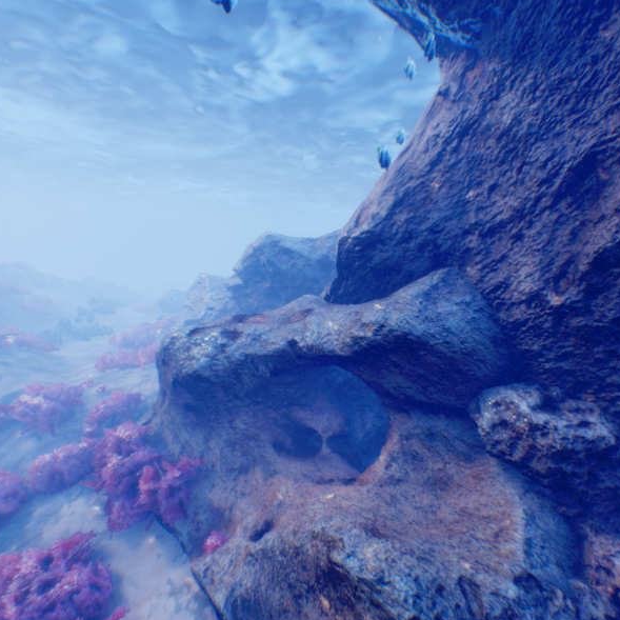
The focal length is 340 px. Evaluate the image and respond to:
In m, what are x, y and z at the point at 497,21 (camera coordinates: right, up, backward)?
(2.46, 3.77, -4.51)

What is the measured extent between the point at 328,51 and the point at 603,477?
15841 millimetres

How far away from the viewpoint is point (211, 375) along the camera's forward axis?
6575 millimetres

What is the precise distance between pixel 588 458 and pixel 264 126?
22820 mm

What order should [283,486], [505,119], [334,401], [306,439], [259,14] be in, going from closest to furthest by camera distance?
[505,119], [283,486], [306,439], [334,401], [259,14]

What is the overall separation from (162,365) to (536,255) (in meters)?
7.20

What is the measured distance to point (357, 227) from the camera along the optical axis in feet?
20.7

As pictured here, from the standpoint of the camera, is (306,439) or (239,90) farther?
(239,90)

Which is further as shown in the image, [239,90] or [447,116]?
[239,90]

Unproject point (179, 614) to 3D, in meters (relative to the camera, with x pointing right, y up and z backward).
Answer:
(-1.88, -4.38, -4.73)

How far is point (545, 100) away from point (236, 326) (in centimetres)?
616

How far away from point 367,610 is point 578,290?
14.0ft

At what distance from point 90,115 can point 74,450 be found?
22839mm

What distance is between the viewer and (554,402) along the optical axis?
434 cm

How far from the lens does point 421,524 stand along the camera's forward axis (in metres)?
4.35

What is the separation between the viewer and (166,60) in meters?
15.2

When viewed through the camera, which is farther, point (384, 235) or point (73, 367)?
point (73, 367)

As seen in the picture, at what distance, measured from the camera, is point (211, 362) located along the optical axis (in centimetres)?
654

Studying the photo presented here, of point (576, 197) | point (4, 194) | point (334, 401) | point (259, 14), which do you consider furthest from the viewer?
point (4, 194)

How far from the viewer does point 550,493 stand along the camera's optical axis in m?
4.27

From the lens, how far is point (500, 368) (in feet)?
16.0

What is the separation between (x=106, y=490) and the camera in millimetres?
6481

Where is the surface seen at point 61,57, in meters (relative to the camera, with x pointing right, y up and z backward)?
(-11.20, 11.36, -15.69)
